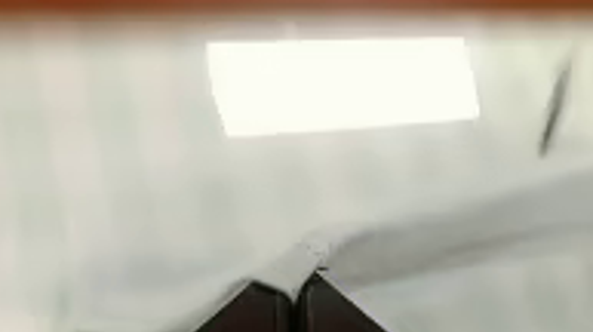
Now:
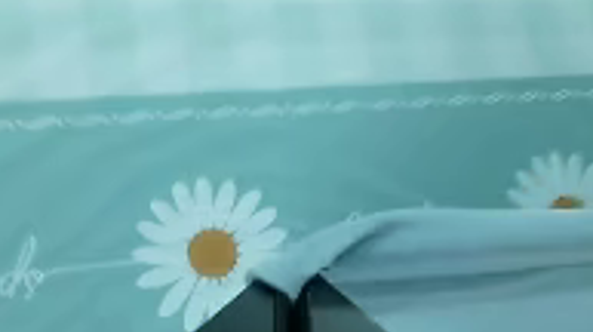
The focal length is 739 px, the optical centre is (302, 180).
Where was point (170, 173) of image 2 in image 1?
out of view
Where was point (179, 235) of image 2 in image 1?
out of view
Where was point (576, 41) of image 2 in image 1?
[523, 314]
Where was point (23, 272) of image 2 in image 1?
out of view
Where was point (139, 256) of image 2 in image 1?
out of view
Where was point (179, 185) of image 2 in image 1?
out of view
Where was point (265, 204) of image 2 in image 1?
out of view
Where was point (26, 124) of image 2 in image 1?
out of view
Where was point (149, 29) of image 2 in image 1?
out of view
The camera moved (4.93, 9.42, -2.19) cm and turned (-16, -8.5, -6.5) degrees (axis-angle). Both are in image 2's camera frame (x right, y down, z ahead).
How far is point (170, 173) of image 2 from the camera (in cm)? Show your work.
Same point in image 1: out of view, so can't triangulate
Depth by eye ≈ 58.0 cm
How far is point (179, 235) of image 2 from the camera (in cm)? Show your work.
Same point in image 1: out of view, so can't triangulate
Depth by eye ≈ 56.8 cm
